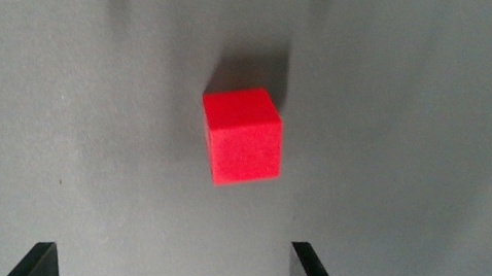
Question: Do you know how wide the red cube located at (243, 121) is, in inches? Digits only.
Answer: 1.4

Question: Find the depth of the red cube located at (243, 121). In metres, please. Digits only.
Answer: 0.193

